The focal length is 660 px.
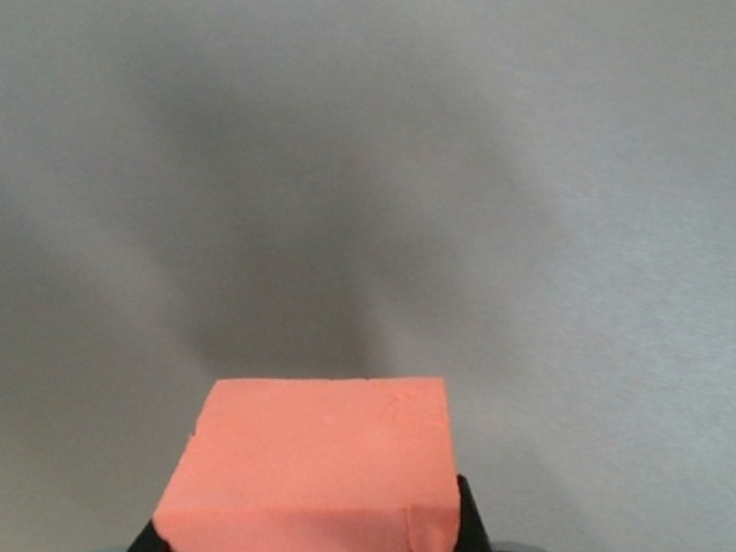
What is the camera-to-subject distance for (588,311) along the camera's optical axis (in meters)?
0.252

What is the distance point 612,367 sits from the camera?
0.253m

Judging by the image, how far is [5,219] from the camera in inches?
11.47

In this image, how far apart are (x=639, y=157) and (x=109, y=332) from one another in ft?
0.757

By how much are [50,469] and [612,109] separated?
290mm

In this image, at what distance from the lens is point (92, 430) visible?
29.9 cm

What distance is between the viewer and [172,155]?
274 millimetres

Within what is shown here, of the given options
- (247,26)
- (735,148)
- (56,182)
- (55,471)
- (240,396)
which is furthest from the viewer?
(55,471)

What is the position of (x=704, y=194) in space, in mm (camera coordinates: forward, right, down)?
(239, 123, -30)

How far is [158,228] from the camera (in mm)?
280

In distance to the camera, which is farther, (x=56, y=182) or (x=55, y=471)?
(x=55, y=471)

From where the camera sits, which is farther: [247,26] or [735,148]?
[247,26]

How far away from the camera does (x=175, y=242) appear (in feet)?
0.916

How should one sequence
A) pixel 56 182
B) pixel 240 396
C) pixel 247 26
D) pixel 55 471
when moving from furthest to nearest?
1. pixel 55 471
2. pixel 56 182
3. pixel 247 26
4. pixel 240 396

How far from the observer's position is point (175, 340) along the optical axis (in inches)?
11.24

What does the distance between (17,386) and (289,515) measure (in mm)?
233

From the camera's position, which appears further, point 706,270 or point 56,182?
point 56,182

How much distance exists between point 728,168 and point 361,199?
13.6 cm

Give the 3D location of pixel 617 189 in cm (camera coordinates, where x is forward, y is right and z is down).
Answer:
(24.5, 9.3, -3.2)

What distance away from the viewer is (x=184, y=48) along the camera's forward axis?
0.267 meters

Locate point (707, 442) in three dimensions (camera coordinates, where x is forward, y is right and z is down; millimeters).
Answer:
(251, 130, 64)

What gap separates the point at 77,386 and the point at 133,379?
0.093ft

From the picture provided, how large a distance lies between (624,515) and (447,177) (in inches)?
5.94
